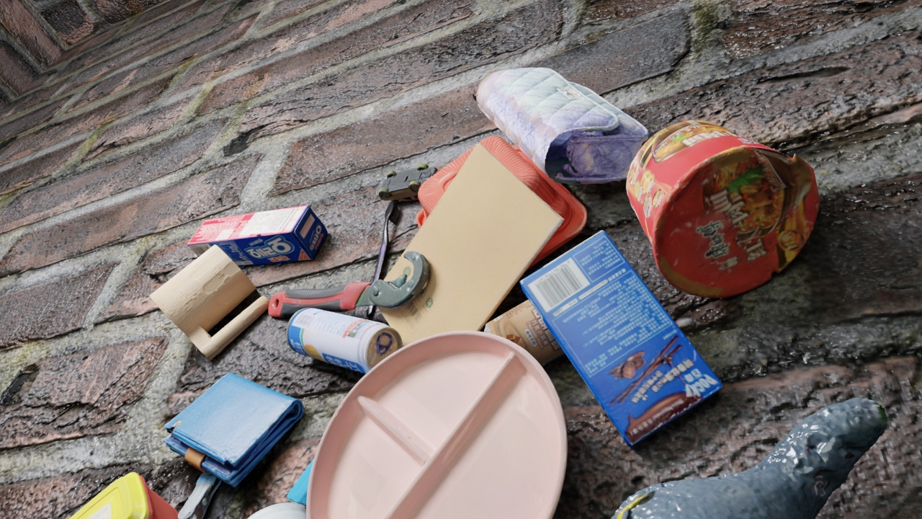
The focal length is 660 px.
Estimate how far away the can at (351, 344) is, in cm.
69.8
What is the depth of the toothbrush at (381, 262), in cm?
81.5
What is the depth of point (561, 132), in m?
0.71
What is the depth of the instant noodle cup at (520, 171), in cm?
73.6
